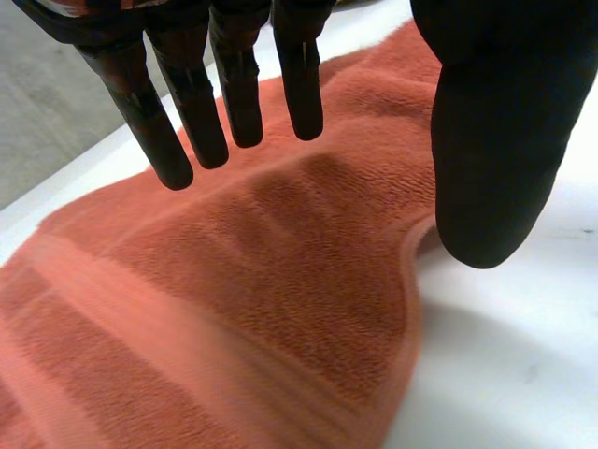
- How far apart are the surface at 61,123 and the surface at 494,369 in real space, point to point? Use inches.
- Looks like 29.9 inches.
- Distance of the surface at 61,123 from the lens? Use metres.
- Looks like 0.655 metres.
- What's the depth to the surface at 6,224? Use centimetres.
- Around 52.1 centimetres.
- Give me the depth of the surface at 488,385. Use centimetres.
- Somewhere near 15.0 centimetres.
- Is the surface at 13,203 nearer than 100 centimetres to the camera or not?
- Yep.
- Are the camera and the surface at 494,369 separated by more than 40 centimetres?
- Nope.
